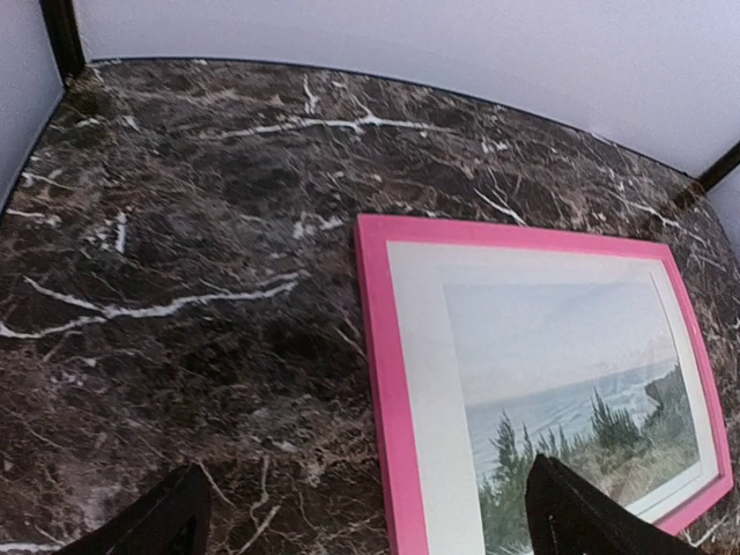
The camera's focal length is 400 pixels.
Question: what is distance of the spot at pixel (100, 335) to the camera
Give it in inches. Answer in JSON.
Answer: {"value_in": 9.5}

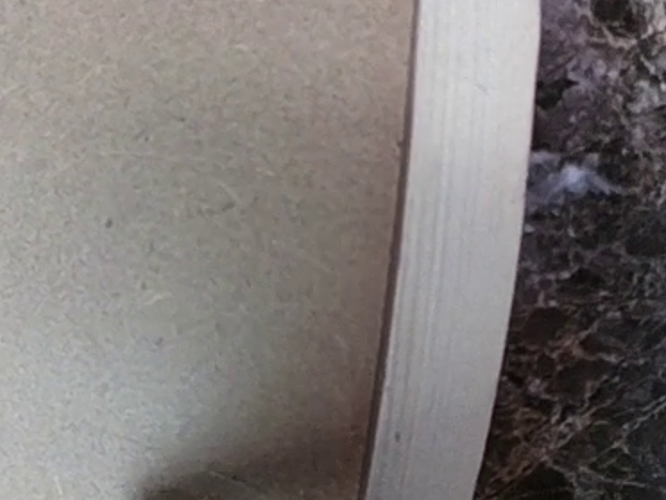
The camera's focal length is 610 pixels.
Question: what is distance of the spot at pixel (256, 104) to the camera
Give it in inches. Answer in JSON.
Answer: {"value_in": 3.5}

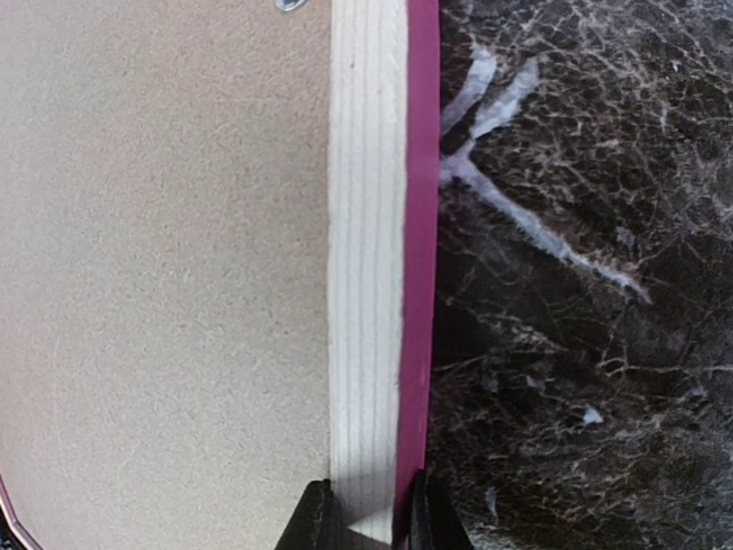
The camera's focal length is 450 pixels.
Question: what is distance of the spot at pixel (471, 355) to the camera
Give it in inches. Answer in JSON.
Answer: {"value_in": 3.5}

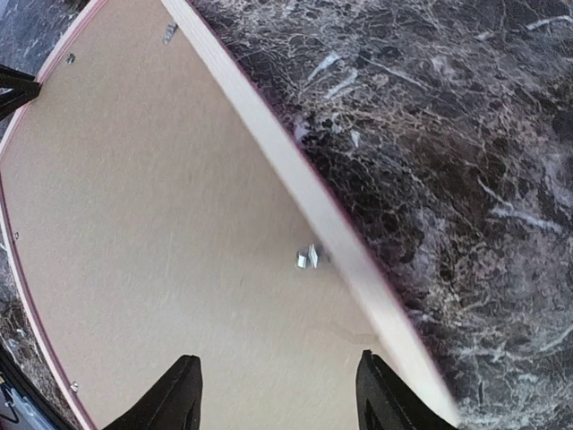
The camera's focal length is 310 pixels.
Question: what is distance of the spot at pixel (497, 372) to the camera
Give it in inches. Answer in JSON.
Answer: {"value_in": 5.1}

